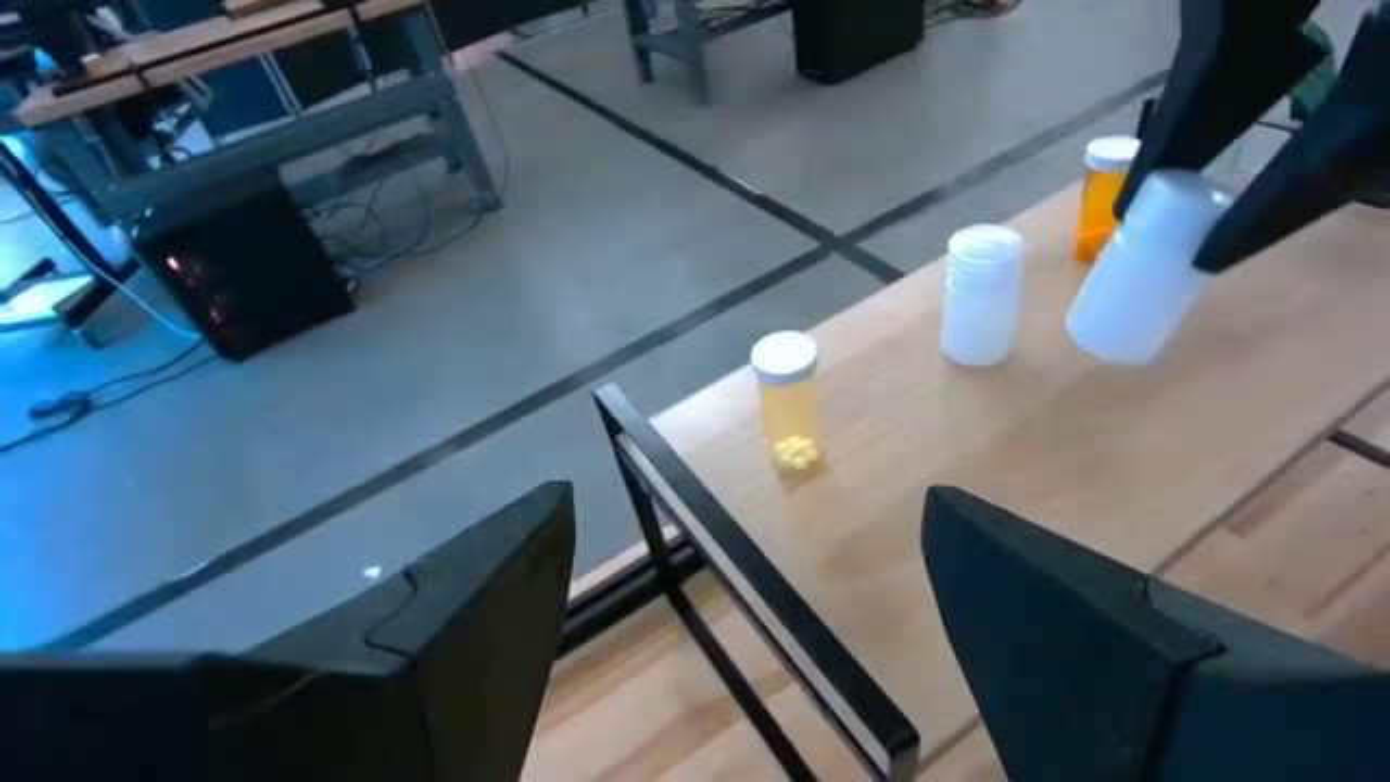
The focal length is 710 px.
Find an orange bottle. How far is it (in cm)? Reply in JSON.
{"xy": [1113, 153], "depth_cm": 35.2}
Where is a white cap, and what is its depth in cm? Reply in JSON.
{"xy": [785, 357], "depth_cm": 28.0}
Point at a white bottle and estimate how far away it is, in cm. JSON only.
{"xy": [982, 307], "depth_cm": 32.2}
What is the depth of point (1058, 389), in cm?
32.1
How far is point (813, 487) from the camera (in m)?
0.305
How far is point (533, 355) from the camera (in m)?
2.174
